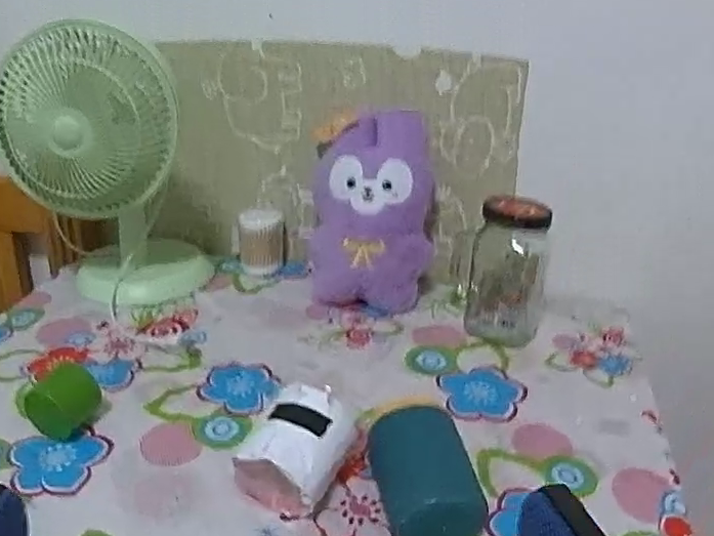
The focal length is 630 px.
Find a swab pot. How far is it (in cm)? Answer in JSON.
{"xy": [261, 239], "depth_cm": 77.6}
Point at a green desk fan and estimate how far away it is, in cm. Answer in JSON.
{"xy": [97, 165], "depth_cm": 61.7}
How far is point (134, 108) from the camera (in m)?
0.591
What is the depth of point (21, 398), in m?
0.554
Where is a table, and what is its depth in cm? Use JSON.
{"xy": [604, 437], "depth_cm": 48.8}
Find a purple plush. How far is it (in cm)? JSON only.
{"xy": [369, 221], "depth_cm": 66.9}
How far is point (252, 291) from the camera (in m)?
0.753
